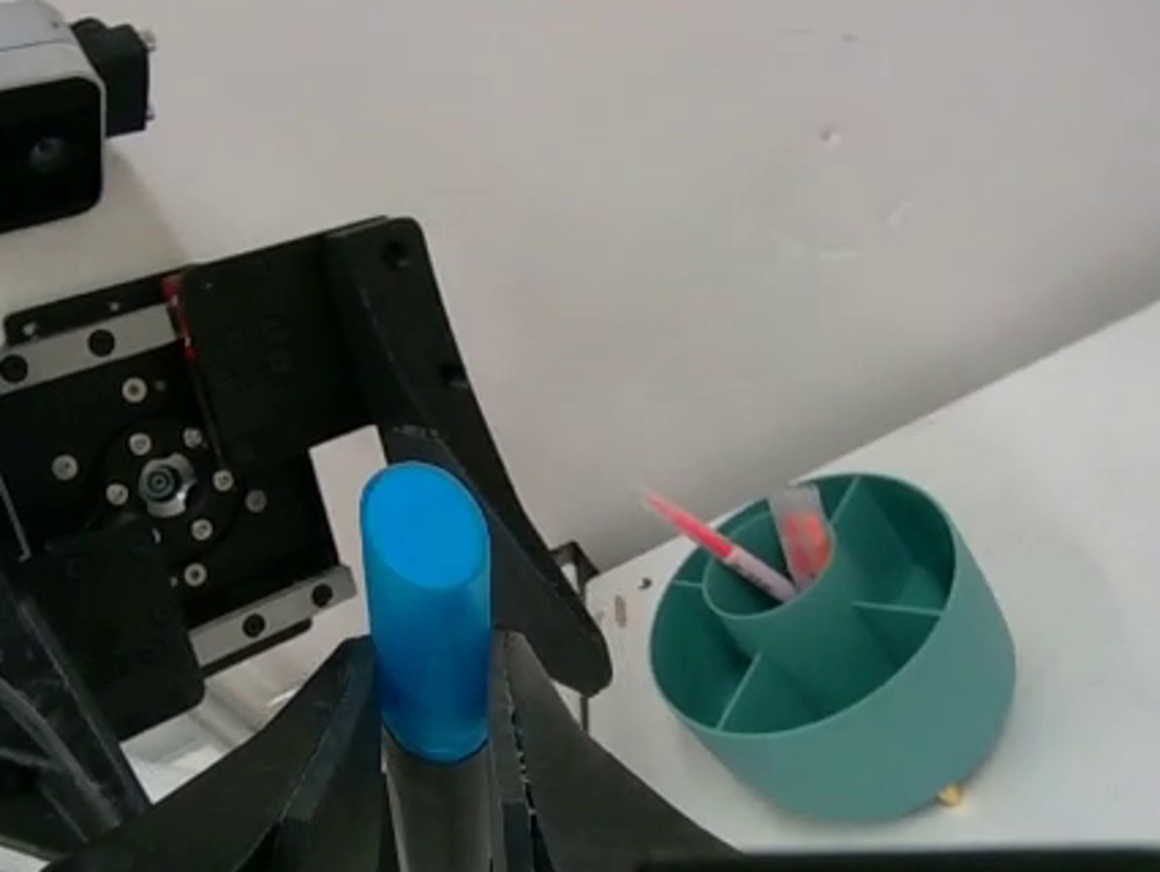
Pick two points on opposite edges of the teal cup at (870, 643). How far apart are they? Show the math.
Physical size ≈ 13.2 cm
Edges: (702, 742), (982, 578)
Size in the image = √((982 - 702)² + (742 - 578)²) = 324 px
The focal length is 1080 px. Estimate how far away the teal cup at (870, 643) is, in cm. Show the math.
Distance = focal length × physical size / size in the image = 1080 × 13.2 / 324 = 44.0 cm
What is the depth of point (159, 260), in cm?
25.1
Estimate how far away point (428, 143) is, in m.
0.612
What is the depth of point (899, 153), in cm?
59.1
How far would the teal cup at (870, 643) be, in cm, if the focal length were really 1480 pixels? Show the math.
Distance = focal length × physical size / size in the image = 1480 × 13.2 / 324 = 60.3 cm
